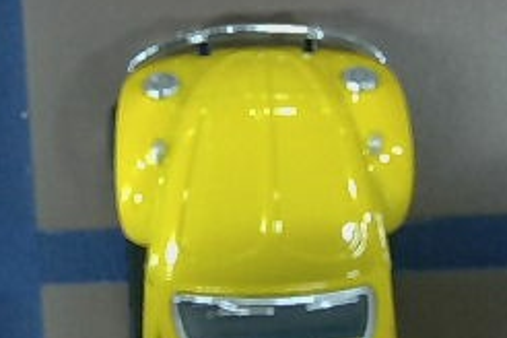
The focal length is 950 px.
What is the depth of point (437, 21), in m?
0.170
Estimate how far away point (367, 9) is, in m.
0.169
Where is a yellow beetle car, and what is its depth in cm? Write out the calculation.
Pixel: (262, 139)
Edges: (143, 295), (390, 295)
Span in pixels = 390 − 143 = 247 px
True span ≈ 3.7 cm
Depth = focal length × true span ÷ span in pixels = 950 × 3.7 ÷ 247 = 14.2 cm
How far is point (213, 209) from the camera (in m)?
0.141
